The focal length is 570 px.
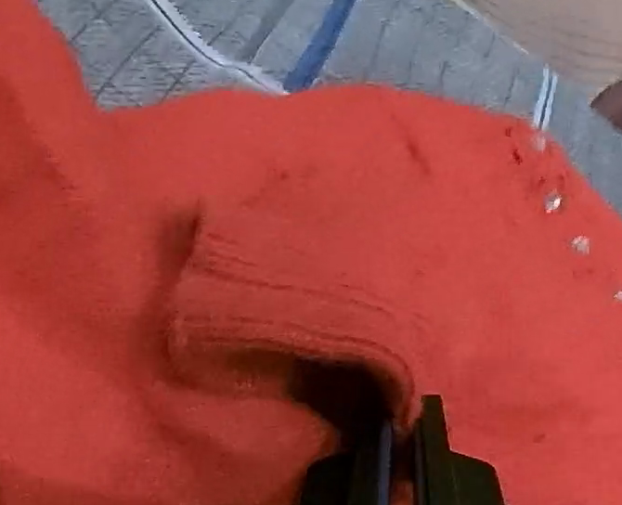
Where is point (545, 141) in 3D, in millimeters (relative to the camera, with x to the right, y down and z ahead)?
(107, -52, 243)

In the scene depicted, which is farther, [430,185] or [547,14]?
[547,14]

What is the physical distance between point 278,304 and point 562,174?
17.1 centimetres

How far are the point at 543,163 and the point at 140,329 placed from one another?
18.9 cm

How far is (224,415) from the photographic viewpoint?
12.0 centimetres

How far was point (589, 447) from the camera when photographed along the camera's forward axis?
17.0cm

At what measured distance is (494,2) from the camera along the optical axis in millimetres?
279

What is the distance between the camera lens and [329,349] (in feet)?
0.40

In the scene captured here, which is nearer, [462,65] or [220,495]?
[220,495]

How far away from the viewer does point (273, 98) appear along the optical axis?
0.18 meters

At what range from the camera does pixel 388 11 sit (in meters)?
0.24

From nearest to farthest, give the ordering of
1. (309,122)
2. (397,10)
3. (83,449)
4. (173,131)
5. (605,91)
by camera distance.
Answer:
(83,449), (173,131), (309,122), (397,10), (605,91)

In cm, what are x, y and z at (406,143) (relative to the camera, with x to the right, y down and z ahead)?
(3.4, -3.9, 20.1)

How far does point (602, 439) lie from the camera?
0.573 ft

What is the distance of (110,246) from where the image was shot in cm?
12.2

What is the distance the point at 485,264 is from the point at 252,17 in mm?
132

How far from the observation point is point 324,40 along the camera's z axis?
0.736ft

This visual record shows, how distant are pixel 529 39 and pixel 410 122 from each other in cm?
13.6

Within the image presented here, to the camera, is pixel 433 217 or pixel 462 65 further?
pixel 462 65

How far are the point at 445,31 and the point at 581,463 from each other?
0.20m

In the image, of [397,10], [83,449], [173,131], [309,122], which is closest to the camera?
[83,449]

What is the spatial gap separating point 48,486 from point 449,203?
15.4cm

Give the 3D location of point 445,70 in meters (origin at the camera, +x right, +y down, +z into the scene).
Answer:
(0.059, -0.083, 0.243)
